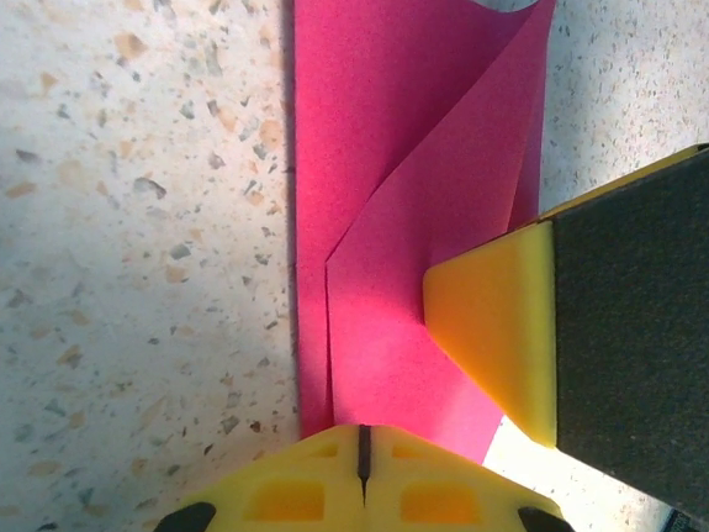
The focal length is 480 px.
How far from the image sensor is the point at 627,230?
0.208ft

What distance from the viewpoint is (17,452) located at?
6.3cm

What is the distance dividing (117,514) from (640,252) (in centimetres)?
8.5

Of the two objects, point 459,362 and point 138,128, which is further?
point 459,362

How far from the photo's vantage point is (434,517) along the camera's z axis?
72mm

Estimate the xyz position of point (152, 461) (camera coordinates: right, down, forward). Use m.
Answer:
(-0.032, 0.031, 0.075)

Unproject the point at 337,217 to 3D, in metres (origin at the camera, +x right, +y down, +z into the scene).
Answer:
(-0.003, -0.009, 0.094)

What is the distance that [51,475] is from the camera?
6.6cm

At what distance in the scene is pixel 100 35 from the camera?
64 mm

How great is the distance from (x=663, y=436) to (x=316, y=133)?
0.073 m

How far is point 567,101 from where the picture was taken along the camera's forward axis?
0.156m

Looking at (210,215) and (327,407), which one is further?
(327,407)

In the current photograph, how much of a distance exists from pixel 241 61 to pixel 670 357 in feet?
0.253

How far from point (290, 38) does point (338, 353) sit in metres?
0.059

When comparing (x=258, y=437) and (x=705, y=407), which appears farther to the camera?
(x=258, y=437)

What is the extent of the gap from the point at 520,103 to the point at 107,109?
104 millimetres

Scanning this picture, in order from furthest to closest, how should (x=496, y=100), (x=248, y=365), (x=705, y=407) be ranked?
1. (x=496, y=100)
2. (x=248, y=365)
3. (x=705, y=407)

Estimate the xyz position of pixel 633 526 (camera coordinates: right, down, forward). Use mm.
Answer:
(160, 149, 268)

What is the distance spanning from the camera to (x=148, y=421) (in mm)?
74

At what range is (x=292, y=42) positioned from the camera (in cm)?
8.5

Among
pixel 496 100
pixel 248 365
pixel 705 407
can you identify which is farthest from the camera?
pixel 496 100

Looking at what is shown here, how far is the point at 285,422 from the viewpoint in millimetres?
93

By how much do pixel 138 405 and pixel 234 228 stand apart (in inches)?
1.24
